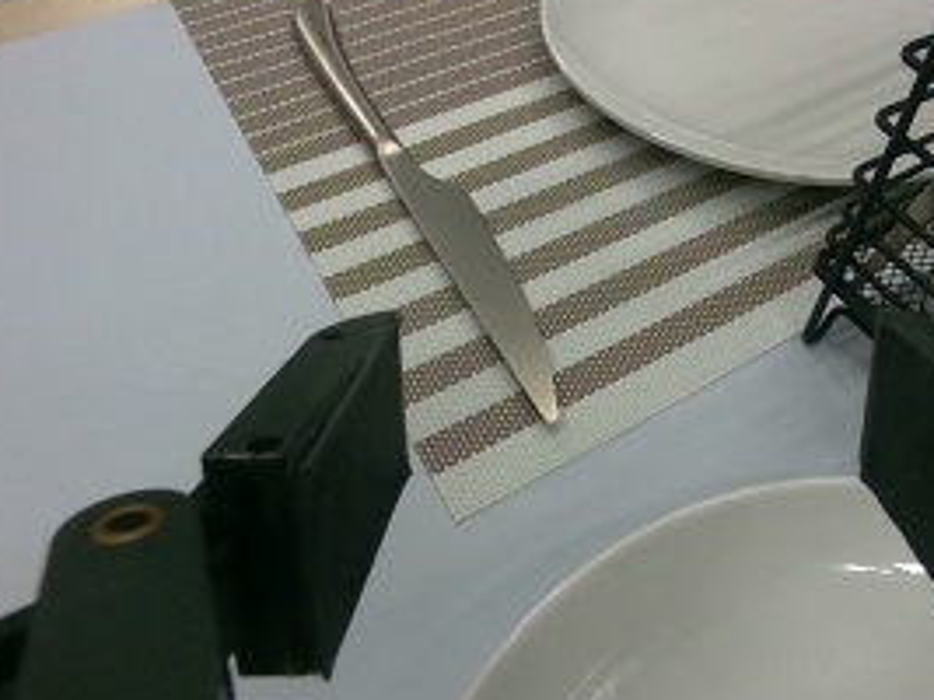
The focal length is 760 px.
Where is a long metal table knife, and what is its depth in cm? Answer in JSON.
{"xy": [446, 215], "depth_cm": 25.4}
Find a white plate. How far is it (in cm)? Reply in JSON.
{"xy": [760, 617], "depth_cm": 16.6}
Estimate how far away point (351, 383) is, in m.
0.078
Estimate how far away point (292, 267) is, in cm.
24.3
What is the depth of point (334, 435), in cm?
7.2
